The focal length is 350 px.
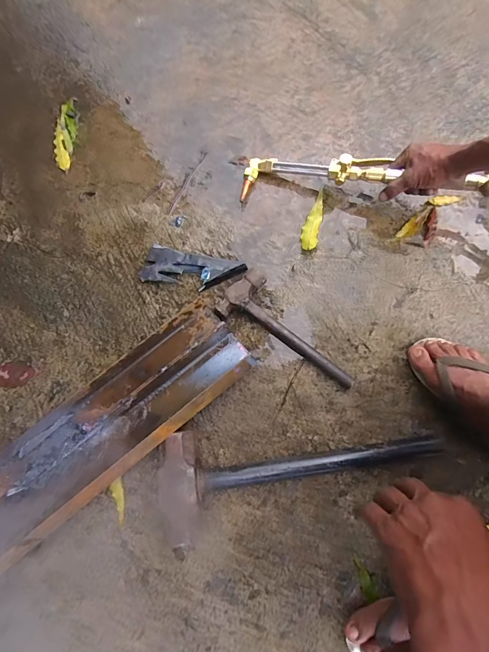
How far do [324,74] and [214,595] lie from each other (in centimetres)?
98.1

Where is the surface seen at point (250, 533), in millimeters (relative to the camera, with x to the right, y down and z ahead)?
(9, 323, 546)

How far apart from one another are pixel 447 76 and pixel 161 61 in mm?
598

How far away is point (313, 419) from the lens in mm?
582

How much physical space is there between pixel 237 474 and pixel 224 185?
20.68 inches

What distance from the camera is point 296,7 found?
2.520 feet

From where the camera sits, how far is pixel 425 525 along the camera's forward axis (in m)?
0.253

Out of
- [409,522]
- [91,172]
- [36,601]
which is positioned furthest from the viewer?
[91,172]

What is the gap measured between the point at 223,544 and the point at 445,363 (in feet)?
1.470

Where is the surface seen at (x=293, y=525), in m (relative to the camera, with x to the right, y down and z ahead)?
(0.077, 0.311, 0.545)

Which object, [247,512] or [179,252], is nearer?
[247,512]

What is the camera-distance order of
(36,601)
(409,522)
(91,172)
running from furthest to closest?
(91,172) → (36,601) → (409,522)

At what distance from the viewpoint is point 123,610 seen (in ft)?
1.724

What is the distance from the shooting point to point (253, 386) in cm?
59.8

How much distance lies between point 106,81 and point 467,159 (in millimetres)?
712

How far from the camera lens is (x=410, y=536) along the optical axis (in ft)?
0.829

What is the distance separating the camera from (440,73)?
728mm

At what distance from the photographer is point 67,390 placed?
59.9 centimetres

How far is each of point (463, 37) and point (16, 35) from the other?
953mm

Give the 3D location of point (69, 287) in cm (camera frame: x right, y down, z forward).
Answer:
(-32.2, -7.1, 64.4)

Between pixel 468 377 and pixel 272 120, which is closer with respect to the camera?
pixel 468 377

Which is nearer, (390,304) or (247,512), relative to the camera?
(247,512)

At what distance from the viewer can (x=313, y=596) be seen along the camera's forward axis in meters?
0.521
